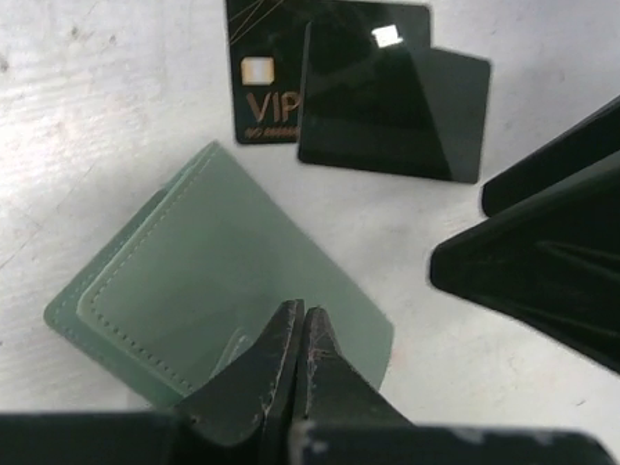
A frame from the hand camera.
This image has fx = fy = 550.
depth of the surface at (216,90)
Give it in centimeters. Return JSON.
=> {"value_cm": 19.4}
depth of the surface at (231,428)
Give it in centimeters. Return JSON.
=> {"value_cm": 6.9}
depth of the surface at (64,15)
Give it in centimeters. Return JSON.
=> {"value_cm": 17.5}
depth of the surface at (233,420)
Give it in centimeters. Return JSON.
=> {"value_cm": 7.3}
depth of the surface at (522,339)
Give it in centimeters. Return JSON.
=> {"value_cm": 25.7}
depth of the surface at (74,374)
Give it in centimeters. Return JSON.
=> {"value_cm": 18.5}
